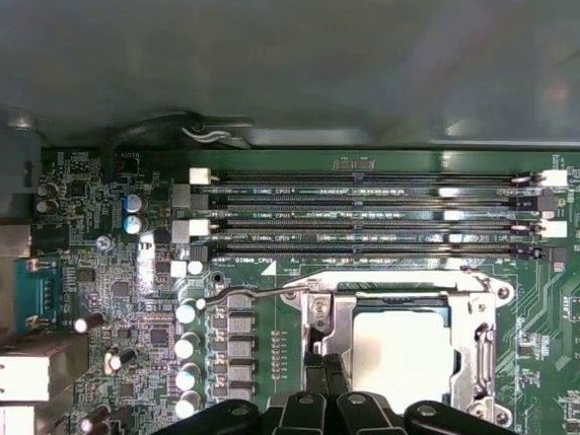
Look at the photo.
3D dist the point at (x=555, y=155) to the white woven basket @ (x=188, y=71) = Not in the image.
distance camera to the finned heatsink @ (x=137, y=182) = Not in view.
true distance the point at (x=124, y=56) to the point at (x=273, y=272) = 11.3 cm.
